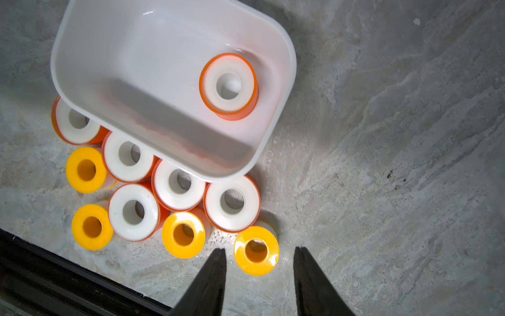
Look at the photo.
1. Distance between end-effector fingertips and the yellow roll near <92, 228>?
Roughly 27.3 cm
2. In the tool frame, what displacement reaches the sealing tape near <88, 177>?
Left by 22.9 cm; down by 4.4 cm; forward by 13.9 cm
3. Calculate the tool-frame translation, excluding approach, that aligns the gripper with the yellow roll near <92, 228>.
Left by 22.6 cm; down by 10.4 cm
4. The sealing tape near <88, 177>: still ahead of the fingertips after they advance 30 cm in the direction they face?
No
